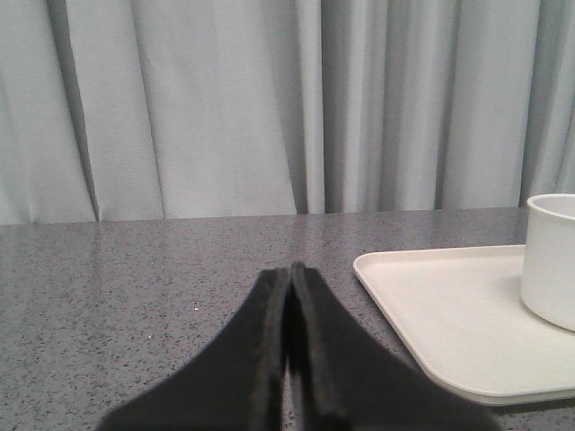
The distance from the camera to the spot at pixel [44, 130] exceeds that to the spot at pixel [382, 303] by 8.8 inches.
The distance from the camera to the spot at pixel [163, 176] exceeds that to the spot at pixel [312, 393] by 21.8 inches.
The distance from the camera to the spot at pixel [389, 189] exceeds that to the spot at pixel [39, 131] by 5.0 inches.
